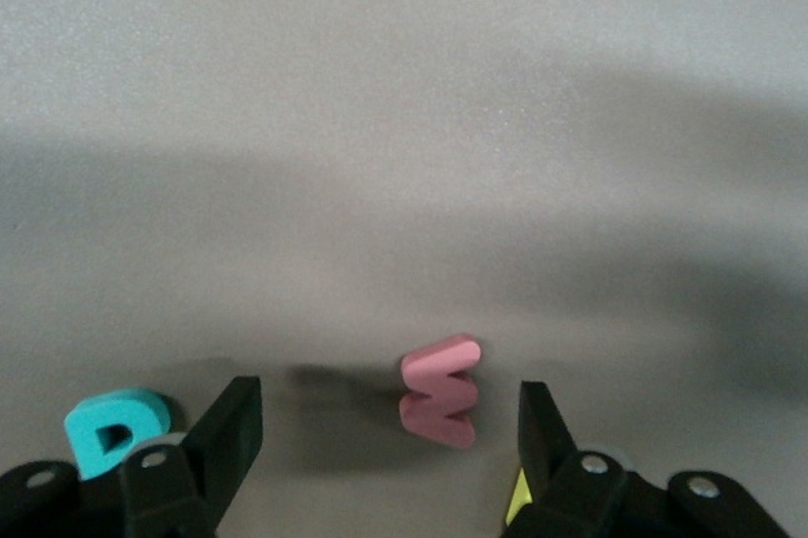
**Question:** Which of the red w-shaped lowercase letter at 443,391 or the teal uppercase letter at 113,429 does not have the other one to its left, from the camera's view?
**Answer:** the teal uppercase letter

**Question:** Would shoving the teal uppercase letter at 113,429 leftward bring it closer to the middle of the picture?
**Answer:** no

